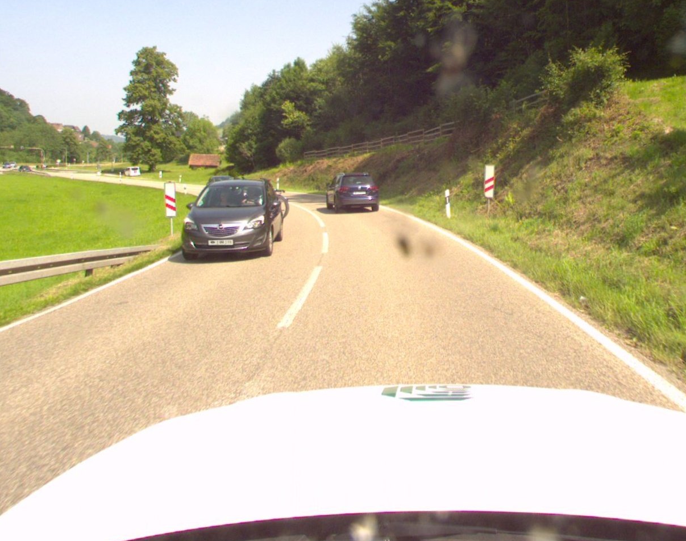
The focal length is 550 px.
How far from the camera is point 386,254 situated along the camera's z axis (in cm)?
1110

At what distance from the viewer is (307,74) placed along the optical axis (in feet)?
231

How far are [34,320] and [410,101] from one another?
47484mm

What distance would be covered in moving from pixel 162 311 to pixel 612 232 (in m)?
6.41

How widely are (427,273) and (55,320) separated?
16.2 ft

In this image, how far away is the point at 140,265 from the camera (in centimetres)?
1106

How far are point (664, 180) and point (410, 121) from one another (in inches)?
1632

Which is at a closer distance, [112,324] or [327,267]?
[112,324]

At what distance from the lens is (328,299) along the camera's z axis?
7312mm

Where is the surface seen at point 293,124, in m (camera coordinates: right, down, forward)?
(-6.21, -18.43, 70.11)

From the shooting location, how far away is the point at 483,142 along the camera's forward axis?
24610 mm

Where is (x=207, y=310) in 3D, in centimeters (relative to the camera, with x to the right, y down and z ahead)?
(-158, 43, 712)

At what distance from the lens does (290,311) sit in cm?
684

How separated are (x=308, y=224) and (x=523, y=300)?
12.6 m

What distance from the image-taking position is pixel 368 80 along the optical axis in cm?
5862

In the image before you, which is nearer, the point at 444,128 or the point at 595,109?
the point at 595,109

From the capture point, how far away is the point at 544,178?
13.6 meters

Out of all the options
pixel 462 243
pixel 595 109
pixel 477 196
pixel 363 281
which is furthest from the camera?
pixel 477 196

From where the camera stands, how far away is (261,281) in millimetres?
8903

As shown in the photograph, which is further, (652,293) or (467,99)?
(467,99)

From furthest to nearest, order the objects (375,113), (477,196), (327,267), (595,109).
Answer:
1. (375,113)
2. (477,196)
3. (595,109)
4. (327,267)

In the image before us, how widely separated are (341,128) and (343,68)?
27.4 feet

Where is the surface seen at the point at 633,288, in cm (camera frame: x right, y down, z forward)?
(323, 21, 585)
